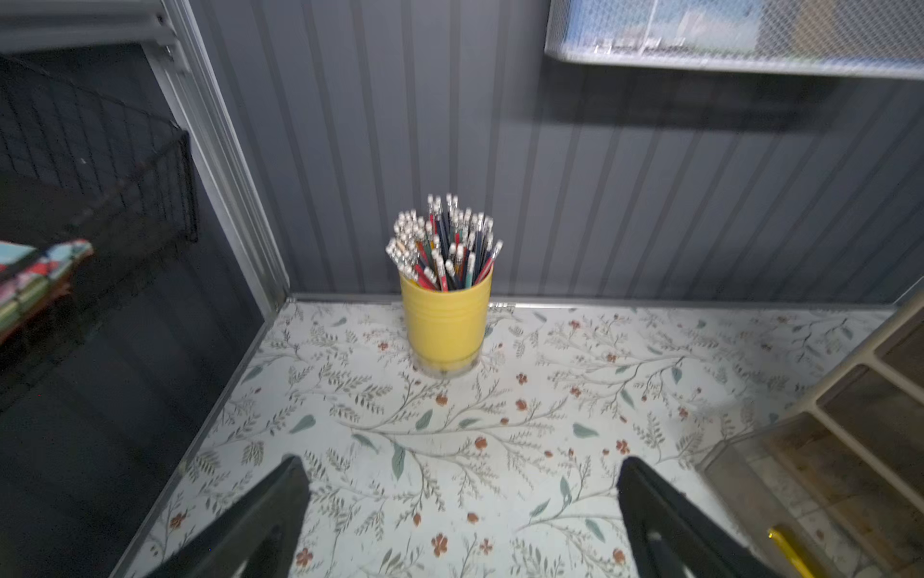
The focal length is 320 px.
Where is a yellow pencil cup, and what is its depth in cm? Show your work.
Pixel: (444, 318)
Edge pixels: (407, 328), (485, 321)
Span in pixels = sqrt((485 - 407)^2 + (328 - 321)^2) = 78 px
Real span: about 9.7 cm
Depth = focal length * real span / span in pixels = 320 * 9.7 / 78 = 39.8 cm
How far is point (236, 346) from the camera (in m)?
0.488
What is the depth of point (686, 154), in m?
0.448
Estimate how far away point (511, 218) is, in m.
0.504
